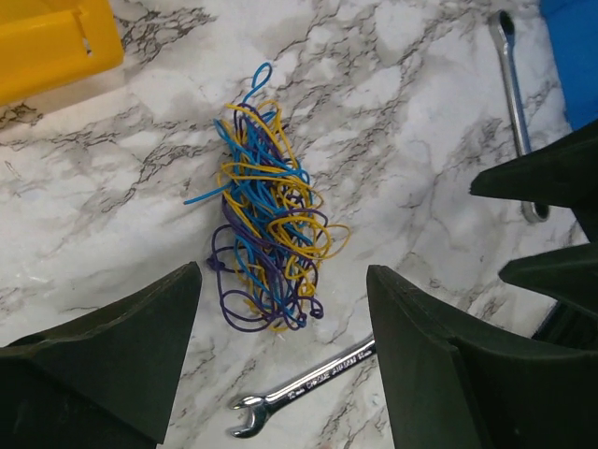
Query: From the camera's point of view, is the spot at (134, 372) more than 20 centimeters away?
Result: no
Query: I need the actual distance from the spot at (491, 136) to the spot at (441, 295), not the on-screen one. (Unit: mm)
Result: 180 millimeters
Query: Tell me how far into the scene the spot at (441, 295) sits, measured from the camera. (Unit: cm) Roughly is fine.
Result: 31 centimeters
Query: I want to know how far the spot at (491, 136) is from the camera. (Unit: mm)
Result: 373 millimeters
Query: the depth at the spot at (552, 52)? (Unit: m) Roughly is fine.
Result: 0.45 meters
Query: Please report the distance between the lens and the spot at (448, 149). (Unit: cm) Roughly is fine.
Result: 34 centimeters
